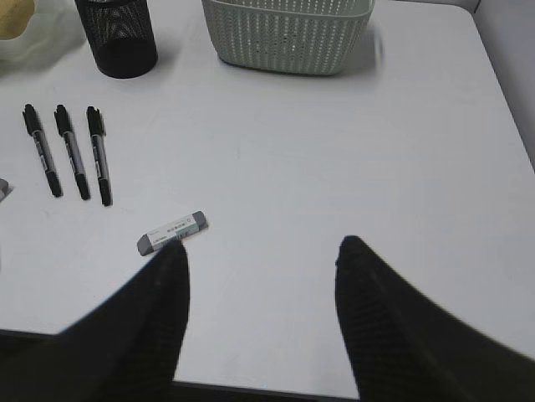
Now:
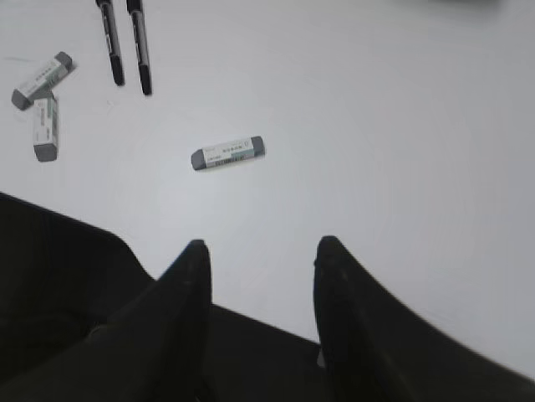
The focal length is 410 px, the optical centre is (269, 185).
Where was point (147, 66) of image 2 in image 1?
[83, 173]
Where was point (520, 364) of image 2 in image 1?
hidden
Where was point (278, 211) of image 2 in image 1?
[231, 275]
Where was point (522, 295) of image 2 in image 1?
[470, 298]
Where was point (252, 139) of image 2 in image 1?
[194, 215]
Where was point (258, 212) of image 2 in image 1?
[212, 281]
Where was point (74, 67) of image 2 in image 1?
[11, 189]
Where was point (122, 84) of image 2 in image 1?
[60, 193]
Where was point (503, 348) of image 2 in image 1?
hidden
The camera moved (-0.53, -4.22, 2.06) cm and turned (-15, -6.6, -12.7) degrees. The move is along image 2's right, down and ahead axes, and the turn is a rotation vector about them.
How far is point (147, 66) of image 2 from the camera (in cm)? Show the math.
Match in image 1: (83, 173)
Lens distortion: small
Corrected for the turn = (83, 173) rotated by (15, 6.6, 12.7) degrees = (148, 29)
Shift in y = 29 - 66 = -37 px
Pixels from centre = 29 - 185 = -156 px
Depth = (focal length · move down - pixels from centre · move ahead) / shift = (410 · (-4.22) - (-156) · 2.06) / (-37) = (-1730.2 - (-321.36)) / (-37) = -1408.84 / (-37) = 38.1 cm
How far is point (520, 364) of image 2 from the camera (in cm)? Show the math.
Match in image 1: hidden, so can't triangulate
Estimated depth ≈ 31.2 cm
